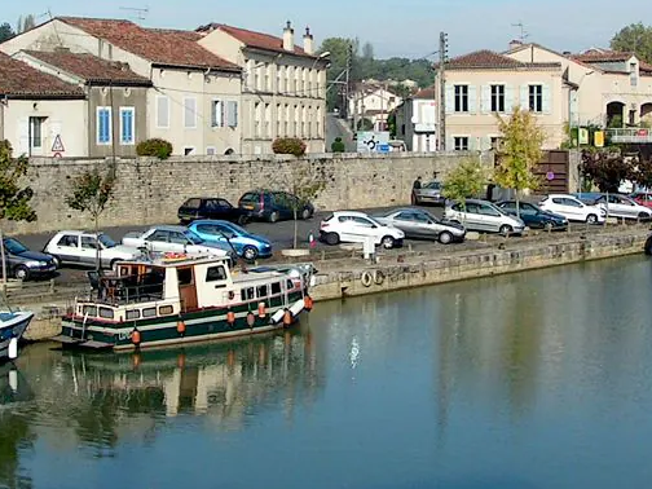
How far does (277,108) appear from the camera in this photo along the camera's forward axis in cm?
6736

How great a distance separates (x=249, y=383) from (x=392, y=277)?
12.1 m

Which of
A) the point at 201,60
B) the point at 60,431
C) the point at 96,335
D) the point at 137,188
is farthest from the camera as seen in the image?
the point at 201,60

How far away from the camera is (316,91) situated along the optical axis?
7265 cm

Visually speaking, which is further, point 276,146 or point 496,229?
point 276,146

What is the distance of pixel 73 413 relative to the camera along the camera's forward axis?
26.3 meters

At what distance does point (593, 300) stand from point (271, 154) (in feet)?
75.1

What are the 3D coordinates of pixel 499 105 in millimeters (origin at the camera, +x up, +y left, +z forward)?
(7207, -9024, 69258)

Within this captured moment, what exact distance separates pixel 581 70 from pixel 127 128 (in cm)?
2951

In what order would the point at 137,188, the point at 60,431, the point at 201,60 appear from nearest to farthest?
the point at 60,431 → the point at 137,188 → the point at 201,60

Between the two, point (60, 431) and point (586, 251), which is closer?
point (60, 431)

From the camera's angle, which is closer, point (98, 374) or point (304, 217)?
point (98, 374)

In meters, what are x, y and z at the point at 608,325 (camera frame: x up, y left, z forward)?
(-2.20, -7.73, 36.97)

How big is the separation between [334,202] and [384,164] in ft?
12.5

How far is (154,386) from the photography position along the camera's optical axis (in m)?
28.9

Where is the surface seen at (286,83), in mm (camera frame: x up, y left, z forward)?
(8276, 2029, 68574)

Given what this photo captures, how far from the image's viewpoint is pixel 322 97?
239 ft

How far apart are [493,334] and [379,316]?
137 inches

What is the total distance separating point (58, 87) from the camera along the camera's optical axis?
168 feet

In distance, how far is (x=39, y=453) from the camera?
23823 millimetres

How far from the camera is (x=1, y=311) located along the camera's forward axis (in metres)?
30.2

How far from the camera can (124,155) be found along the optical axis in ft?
177

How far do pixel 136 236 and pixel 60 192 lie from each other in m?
6.11
